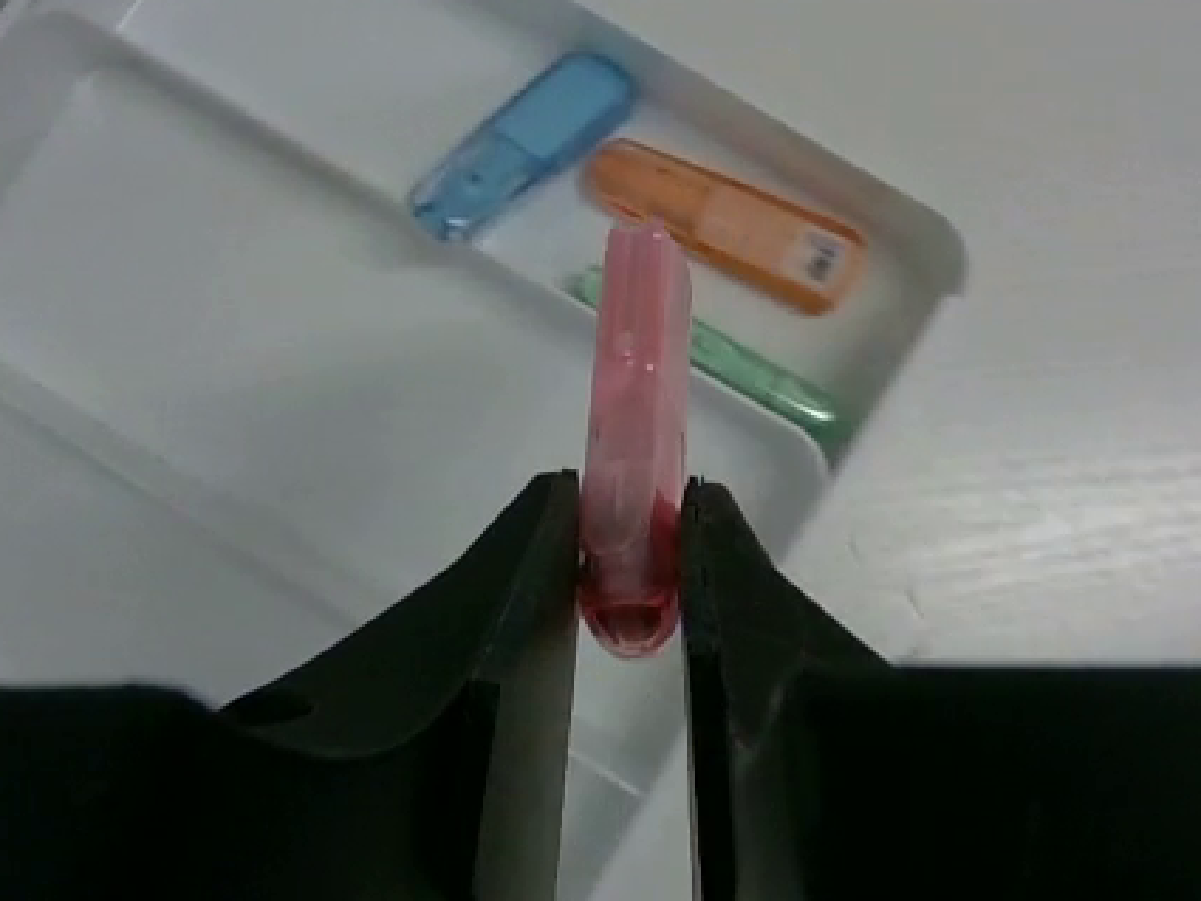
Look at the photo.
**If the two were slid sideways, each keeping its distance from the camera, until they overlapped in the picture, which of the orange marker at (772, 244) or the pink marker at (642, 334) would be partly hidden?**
the orange marker

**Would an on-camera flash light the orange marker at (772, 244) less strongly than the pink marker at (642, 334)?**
yes

